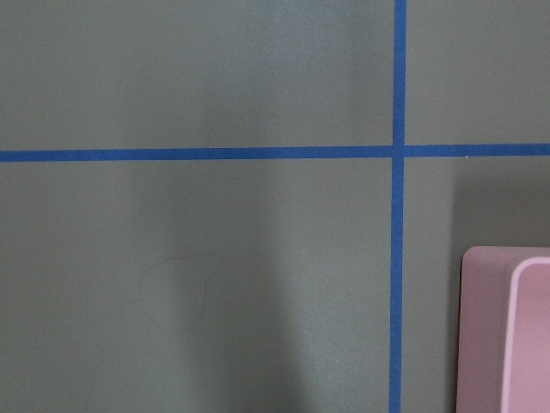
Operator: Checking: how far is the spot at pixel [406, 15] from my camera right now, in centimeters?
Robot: 33.2cm, roughly.
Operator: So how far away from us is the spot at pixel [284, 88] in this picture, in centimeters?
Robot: The camera is 34.3cm from the spot at pixel [284, 88].
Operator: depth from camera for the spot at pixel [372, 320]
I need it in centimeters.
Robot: 34.8cm from the camera.
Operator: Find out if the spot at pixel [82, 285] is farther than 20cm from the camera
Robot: Yes.
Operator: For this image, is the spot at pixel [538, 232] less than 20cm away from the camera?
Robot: No.
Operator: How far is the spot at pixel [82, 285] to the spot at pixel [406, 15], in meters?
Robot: The distance is about 0.373m.
